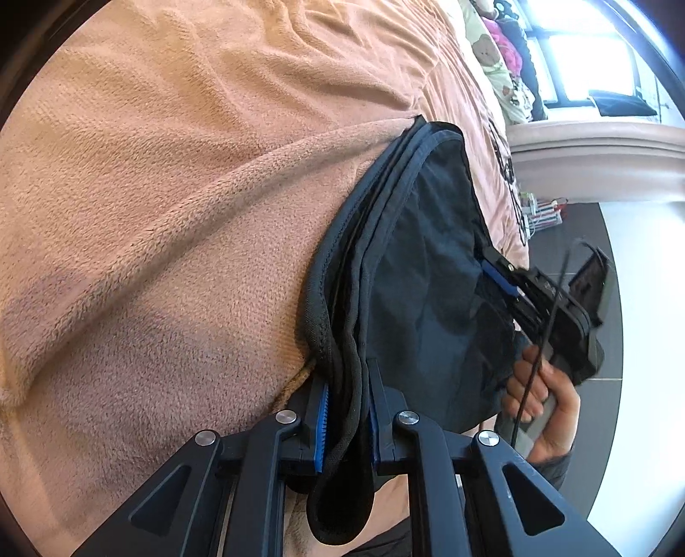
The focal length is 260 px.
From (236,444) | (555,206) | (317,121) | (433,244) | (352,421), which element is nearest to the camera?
(236,444)

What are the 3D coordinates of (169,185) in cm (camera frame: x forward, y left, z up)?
(6.4, 5.4, 3.5)

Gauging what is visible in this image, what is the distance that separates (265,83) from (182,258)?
8.6 centimetres

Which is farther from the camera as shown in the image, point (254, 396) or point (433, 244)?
point (433, 244)

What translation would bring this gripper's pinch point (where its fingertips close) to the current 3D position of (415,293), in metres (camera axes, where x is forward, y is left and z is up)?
(0.031, -0.045, 0.037)

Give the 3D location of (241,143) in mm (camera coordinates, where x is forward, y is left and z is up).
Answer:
(81, 38, 57)

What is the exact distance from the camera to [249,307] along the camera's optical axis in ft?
0.289

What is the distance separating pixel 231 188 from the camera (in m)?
0.075

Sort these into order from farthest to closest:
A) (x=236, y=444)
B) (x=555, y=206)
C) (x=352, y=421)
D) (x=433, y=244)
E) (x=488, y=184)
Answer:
(x=555, y=206) → (x=488, y=184) → (x=433, y=244) → (x=352, y=421) → (x=236, y=444)

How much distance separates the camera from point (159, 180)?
0.200 ft

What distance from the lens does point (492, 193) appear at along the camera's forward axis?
0.435 m

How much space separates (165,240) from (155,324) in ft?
0.081

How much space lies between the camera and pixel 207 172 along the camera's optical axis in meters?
0.073

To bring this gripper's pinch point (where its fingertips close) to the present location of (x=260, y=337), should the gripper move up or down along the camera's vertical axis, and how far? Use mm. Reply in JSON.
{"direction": "up", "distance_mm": 20}

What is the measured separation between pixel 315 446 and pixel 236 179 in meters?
0.086

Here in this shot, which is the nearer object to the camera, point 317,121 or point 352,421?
point 352,421

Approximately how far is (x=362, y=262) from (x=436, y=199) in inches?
4.57

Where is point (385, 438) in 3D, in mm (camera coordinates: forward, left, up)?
(70, -13, -42)

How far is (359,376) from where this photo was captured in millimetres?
97

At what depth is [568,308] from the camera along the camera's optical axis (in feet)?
0.583

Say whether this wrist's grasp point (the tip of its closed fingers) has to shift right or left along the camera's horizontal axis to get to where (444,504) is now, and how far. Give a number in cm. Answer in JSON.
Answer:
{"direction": "right", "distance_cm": 2.2}

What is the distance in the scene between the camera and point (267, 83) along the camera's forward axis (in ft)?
0.284

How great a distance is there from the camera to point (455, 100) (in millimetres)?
305

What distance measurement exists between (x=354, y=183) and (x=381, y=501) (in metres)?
0.209

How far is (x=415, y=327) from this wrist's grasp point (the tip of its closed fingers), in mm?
56

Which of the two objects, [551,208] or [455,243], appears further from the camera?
[551,208]

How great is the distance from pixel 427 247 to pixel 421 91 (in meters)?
0.209
